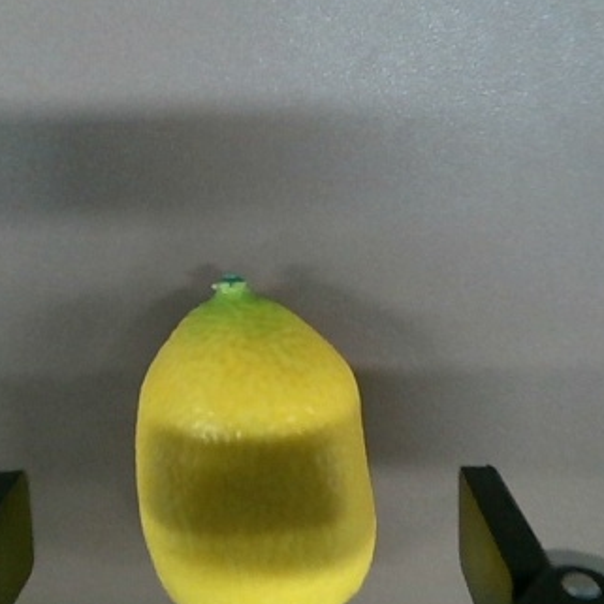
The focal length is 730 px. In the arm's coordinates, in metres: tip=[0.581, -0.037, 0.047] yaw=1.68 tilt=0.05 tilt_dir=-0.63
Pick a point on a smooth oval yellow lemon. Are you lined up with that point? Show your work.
Smooth oval yellow lemon: at (256, 463)
Spot straight below the gripper: (246, 478)
Error right in the image ≈ 0.002 m
Error up in the image ≈ 0.004 m
Image right, in the arm's axes = (cos(yaw), sin(yaw)) = (cos(1.68), sin(1.68)) = (-0.109, 0.994)
Image up, in the arm's axes = (-sin(yaw), cos(yaw)) = (-0.994, -0.109)
Move = error right × image right + error up × image up = 0.002 × (-0.109, 0.994) + 0.004 × (-0.994, -0.109) = (-0.004, 0.002) m
New position = tip + move = (0.581, -0.037) + (-0.004, 0.002) = (0.577, -0.035) m
Distance to move = √((-0.004)² + 0.002²) = 0.004 m
Lined up (within 0.02 m)? 0.004 < 0.02, so yes
